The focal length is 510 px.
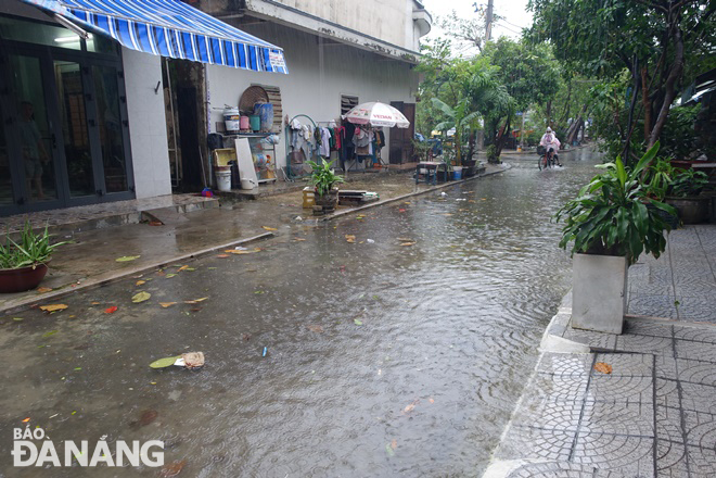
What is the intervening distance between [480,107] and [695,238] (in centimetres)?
1268

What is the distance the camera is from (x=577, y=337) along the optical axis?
14.1ft

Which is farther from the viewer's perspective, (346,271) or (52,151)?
(52,151)

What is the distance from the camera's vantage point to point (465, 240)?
858cm

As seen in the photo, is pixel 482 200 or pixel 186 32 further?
pixel 482 200

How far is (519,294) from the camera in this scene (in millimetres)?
5770

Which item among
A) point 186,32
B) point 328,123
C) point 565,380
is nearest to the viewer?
point 565,380

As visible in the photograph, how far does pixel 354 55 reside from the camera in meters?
19.2

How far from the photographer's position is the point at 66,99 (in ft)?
31.2

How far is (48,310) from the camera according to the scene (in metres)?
5.18

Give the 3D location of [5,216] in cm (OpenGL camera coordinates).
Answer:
(-593, 37, -855)

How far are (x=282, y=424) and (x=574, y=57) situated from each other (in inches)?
420

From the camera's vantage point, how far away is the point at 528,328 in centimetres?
482

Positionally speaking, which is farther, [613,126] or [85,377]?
[613,126]

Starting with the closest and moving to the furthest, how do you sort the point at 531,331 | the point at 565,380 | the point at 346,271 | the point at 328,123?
the point at 565,380 → the point at 531,331 → the point at 346,271 → the point at 328,123

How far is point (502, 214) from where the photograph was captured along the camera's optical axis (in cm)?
1125

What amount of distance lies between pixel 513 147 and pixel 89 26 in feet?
125

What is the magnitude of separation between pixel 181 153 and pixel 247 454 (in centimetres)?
1128

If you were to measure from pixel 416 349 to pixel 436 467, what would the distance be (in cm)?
153

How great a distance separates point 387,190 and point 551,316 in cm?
998

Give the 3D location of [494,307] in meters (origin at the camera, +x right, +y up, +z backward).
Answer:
(1.43, -0.72, -5.32)

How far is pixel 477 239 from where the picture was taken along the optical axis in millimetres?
8680

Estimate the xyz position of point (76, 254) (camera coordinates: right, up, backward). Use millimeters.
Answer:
(-4016, -224, -7234)
